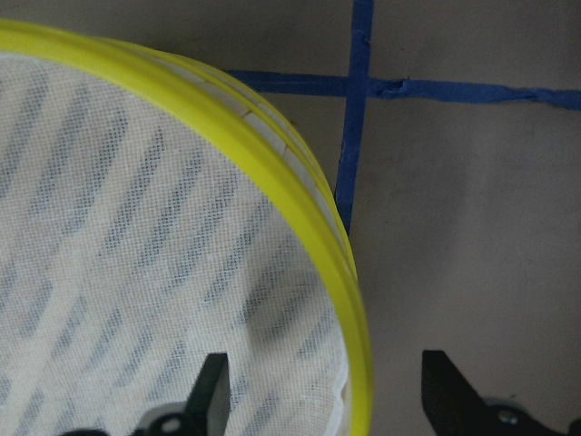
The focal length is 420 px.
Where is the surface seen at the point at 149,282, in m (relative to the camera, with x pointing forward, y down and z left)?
(0.160, 0.025, 0.054)

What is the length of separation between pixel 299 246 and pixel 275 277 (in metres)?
0.016

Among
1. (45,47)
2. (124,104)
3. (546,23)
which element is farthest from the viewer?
(546,23)

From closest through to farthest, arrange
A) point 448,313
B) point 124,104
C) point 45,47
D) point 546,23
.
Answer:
point 45,47, point 124,104, point 546,23, point 448,313

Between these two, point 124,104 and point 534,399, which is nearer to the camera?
point 124,104

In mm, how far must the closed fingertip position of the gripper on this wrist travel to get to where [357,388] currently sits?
23

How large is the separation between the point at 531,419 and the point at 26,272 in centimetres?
17.0

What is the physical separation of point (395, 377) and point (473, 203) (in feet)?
0.397

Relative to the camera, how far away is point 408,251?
24.4 centimetres

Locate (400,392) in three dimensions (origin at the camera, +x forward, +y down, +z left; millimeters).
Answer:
(274, 114, -70)

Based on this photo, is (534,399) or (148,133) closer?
(148,133)

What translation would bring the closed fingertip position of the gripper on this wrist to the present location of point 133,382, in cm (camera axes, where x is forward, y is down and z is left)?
(1.2, 0.9, 7.6)

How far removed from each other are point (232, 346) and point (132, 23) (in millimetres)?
163

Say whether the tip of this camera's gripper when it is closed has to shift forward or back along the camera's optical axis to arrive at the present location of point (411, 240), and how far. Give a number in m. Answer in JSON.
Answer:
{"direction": "forward", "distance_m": 0.081}

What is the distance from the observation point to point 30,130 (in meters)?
0.139

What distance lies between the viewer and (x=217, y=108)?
118 mm

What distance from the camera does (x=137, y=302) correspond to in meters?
0.161

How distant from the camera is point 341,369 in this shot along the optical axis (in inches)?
6.06

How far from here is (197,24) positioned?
0.208m

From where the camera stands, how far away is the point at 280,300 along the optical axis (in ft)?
0.516

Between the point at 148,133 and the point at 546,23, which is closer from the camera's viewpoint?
the point at 148,133

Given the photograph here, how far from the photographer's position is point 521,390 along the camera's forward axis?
0.272 meters

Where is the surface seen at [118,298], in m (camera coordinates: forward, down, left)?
(0.161, 0.031, 0.066)

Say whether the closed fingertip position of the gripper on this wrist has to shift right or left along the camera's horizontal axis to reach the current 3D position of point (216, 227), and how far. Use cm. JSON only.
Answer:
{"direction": "left", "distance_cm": 3.9}

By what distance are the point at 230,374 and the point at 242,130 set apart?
10.0cm

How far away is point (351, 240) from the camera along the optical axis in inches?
9.54

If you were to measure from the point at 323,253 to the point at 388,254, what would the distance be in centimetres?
12.5
